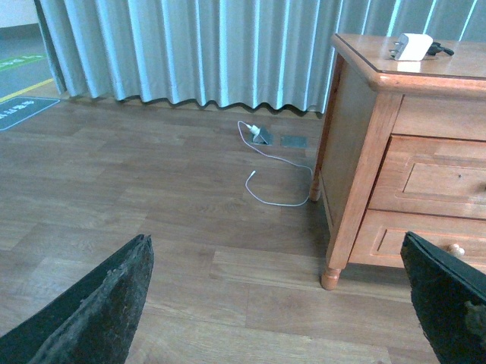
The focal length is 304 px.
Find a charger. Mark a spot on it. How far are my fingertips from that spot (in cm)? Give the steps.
Where the fingertips would meet: at (269, 249), depth ≈ 10.2 cm
Charger: at (411, 47), depth ≈ 47.3 cm
Forward = object depth - fingertip depth = 47.3 - 10.2 = 37.1 cm
Right of the fingertips ≈ 25.8 cm
Down from the fingertips ≈ -23.9 cm
Total distance = sqrt(forward^2 + right^2 + down^2) = sqrt(37.1^2 + 25.8^2 + (-23.9)^2) = 51.1 cm
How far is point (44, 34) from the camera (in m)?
1.58
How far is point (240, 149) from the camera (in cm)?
133.7
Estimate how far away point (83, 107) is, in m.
1.67
